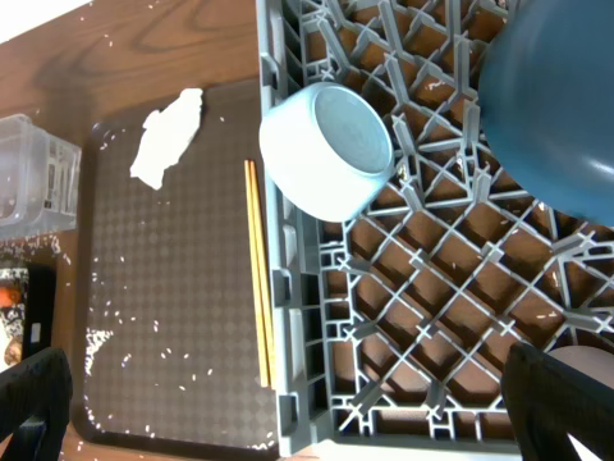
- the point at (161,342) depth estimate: 0.468 m
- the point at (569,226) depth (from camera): 0.341 m
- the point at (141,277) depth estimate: 0.492 m
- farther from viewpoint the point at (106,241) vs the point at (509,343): the point at (106,241)
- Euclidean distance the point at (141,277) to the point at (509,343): 0.395 m
